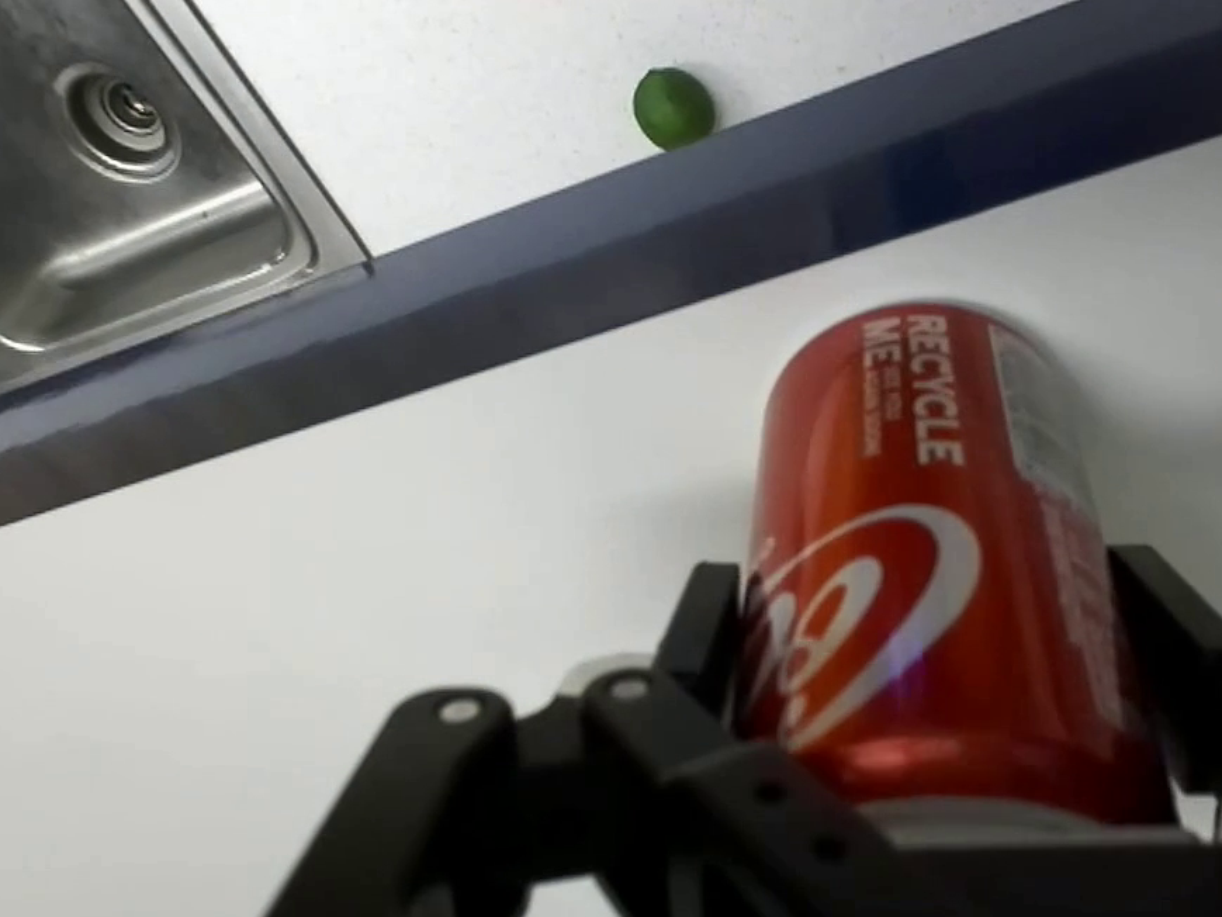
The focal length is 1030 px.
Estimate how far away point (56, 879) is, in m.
0.34
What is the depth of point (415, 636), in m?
0.25
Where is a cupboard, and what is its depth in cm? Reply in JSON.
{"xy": [439, 544], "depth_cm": 22.6}
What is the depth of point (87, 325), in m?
1.01
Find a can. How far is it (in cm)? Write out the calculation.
Location: (895, 466)
Endpoints: (750, 555), (1107, 565)
Apparent span = sqrt((1107 - 750)^2 + (565 - 555)^2) = 357 px
True span ≈ 5.2 cm
Depth = focal length * true span / apparent span = 1030 * 5.2 / 357 = 15.0 cm
